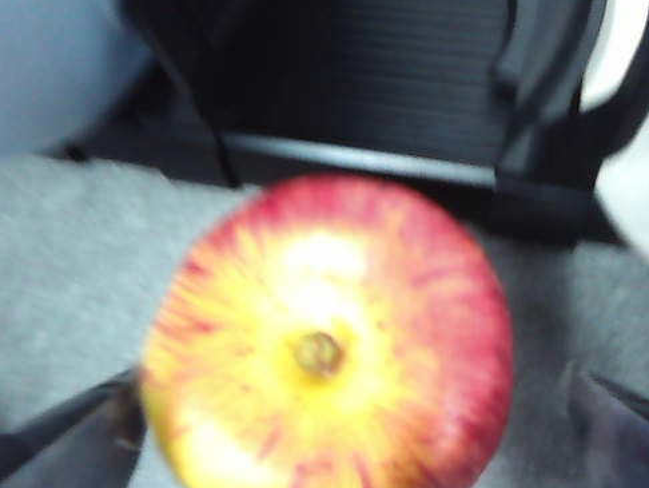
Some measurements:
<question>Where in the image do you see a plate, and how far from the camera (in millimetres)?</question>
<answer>Not in the image.</answer>
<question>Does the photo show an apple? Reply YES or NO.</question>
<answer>YES.</answer>
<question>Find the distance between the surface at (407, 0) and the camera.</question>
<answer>199 millimetres.</answer>
